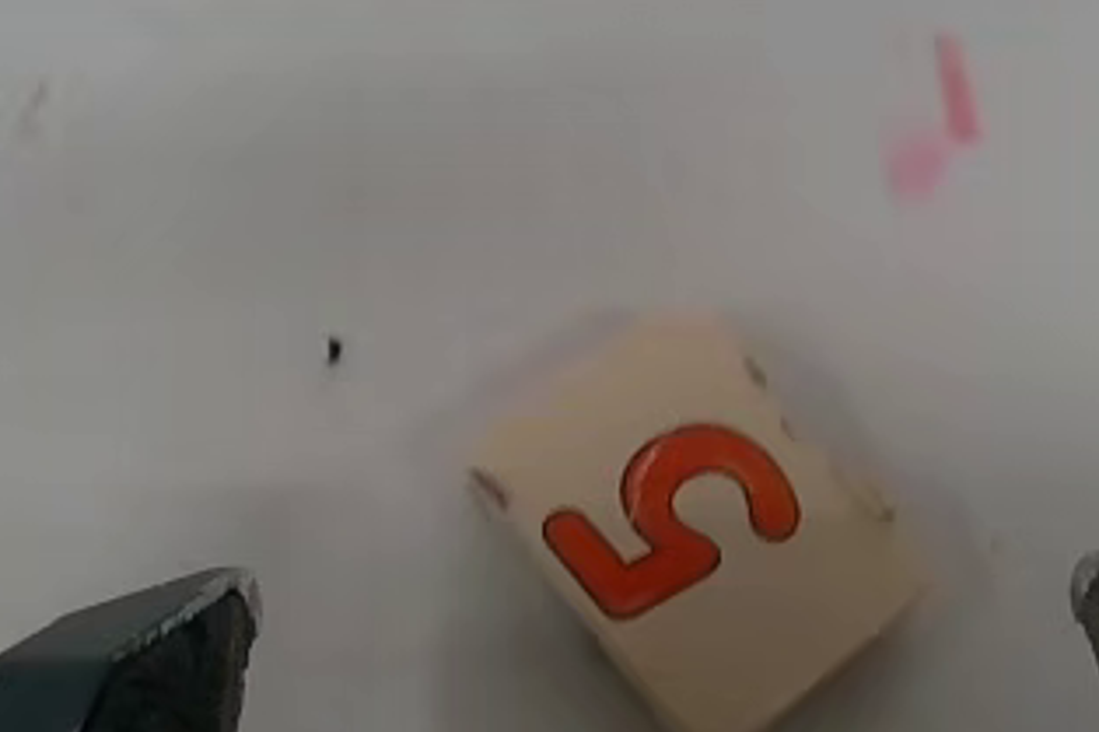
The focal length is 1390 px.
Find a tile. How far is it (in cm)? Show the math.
Pixel: (733, 569)
Edges: (574, 368), (826, 673)
Size in pixels = √((826 - 574)² + (673 - 368)²) = 396 px
Real size ≈ 3.6 cm
Distance = focal length × real size / size in pixels = 1390 × 3.6 / 396 = 12.6 cm
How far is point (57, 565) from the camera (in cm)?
12.4
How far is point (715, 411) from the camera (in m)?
0.13
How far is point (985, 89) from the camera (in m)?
0.15
